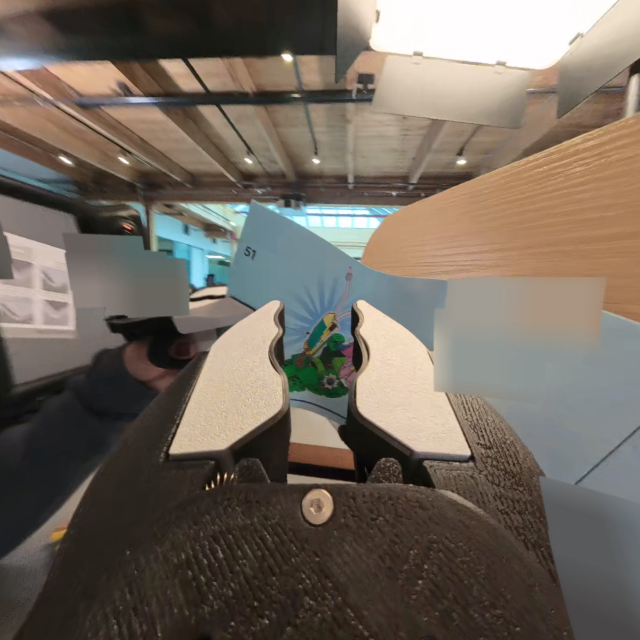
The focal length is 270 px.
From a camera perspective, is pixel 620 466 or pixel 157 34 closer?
pixel 620 466

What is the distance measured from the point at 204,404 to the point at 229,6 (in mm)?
2488

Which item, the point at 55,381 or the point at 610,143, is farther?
the point at 55,381

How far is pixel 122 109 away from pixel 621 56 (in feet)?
17.999

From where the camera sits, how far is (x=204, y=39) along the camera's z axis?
65.27 inches

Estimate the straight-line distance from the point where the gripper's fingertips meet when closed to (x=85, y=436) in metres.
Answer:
0.272

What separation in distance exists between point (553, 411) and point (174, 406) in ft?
0.440

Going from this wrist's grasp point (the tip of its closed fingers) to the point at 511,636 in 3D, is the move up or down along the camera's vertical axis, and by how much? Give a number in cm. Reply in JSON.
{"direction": "down", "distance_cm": 5.3}

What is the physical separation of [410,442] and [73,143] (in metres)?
6.812

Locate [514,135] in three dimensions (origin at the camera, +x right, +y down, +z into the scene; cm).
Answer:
(285.6, -269.9, 393.5)

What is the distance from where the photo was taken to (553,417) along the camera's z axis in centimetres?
10.4

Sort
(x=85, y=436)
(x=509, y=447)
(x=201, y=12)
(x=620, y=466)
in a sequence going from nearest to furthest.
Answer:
1. (x=509, y=447)
2. (x=620, y=466)
3. (x=85, y=436)
4. (x=201, y=12)

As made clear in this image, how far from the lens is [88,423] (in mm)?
249

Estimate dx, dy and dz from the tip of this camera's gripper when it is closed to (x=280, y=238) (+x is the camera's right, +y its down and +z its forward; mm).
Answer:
(-27, -45, 38)

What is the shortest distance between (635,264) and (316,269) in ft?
0.500

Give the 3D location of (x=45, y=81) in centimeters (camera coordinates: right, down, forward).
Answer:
(-327.9, -284.1, 320.3)

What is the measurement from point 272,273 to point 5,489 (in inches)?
12.21

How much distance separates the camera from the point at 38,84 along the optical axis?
3.154 m

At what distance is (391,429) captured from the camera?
6.7cm

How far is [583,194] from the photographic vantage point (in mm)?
135

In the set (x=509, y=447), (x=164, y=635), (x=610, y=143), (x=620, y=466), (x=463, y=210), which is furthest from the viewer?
(x=463, y=210)

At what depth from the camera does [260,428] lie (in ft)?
0.220

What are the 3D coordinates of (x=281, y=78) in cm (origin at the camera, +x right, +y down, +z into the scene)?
(-45.4, -282.6, 314.2)

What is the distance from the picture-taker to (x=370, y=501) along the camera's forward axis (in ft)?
0.163

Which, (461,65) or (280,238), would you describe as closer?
(280,238)

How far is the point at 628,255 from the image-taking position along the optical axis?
0.113 meters

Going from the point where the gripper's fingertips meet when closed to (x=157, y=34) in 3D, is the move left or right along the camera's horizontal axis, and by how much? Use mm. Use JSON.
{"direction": "left", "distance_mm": 1014}
